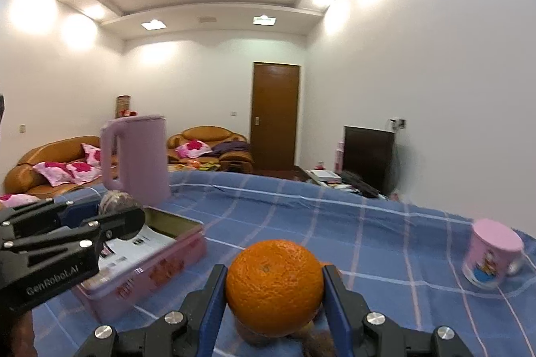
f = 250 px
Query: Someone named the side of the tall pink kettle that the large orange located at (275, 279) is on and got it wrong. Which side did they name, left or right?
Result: Left
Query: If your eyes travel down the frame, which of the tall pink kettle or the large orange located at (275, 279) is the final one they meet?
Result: The large orange
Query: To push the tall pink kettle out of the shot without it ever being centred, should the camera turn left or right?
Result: Right
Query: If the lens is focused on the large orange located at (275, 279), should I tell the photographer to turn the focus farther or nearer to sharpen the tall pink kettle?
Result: Farther
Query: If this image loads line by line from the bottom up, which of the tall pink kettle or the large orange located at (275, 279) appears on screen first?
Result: The large orange
